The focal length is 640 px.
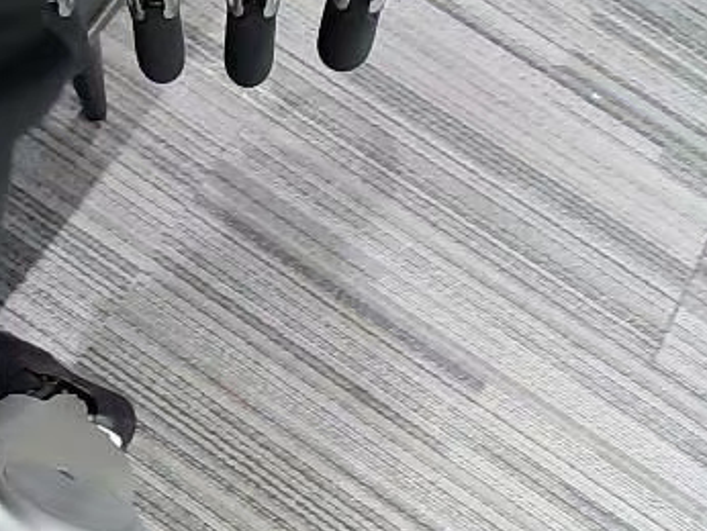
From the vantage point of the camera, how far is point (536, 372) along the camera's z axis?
0.686 metres

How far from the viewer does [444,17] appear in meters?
0.720

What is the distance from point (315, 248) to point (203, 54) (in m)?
0.230

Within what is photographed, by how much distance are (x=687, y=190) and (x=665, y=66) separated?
5.52 inches

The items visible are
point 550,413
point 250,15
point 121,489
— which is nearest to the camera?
point 250,15

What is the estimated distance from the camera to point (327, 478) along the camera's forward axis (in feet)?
2.000

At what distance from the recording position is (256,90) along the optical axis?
2.117 feet

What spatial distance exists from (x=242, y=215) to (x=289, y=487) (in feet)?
0.833

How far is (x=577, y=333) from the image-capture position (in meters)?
0.705

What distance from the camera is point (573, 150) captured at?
737mm

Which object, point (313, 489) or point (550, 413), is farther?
point (550, 413)

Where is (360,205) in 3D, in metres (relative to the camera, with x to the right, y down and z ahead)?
(0.006, -0.061, 0.659)

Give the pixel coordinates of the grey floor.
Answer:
(503, 215)

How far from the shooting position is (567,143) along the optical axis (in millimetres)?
736

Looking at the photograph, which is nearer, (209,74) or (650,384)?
(209,74)

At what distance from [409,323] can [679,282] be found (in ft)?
0.939

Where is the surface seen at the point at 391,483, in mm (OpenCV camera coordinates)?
(30, 198, 627)

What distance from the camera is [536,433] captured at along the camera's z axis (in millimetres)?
677
